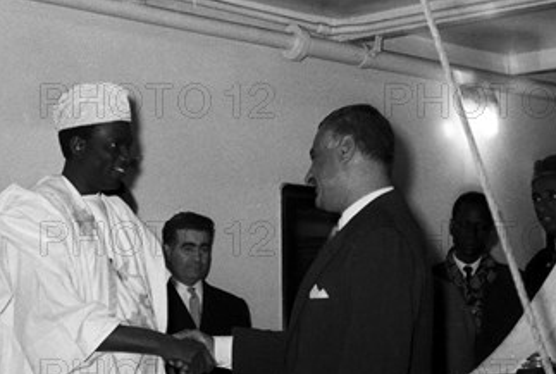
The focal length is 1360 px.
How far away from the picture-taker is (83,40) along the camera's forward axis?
7.69m

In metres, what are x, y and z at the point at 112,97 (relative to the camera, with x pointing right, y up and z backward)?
(-0.52, 0.28, -4.29)

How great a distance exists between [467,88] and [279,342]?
298 inches

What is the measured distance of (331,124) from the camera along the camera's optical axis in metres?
3.60

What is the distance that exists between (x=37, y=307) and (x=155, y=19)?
427 centimetres

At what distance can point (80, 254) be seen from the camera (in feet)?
13.3

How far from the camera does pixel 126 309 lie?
4157mm

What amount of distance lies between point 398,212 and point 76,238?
43.6 inches

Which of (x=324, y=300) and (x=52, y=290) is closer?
(x=324, y=300)

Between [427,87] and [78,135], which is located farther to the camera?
[427,87]

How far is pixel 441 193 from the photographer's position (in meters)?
10.6

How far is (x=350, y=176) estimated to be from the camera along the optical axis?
3.54m

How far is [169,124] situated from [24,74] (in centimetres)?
120

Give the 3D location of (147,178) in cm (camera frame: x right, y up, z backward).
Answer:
(-78, 5, -809)

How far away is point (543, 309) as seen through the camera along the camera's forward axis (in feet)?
8.36

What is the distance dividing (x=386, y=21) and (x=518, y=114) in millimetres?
2768

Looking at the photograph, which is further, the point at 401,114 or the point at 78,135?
the point at 401,114

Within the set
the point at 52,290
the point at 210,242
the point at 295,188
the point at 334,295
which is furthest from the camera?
the point at 295,188

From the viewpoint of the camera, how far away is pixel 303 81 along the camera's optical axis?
30.5ft

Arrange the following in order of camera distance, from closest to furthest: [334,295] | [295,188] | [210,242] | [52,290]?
[334,295], [52,290], [210,242], [295,188]

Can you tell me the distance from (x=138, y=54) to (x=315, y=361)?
5.11 metres

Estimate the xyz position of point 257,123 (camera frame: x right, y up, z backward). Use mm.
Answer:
(-136, 418, -8927)

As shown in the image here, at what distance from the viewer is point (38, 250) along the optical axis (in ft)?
13.0
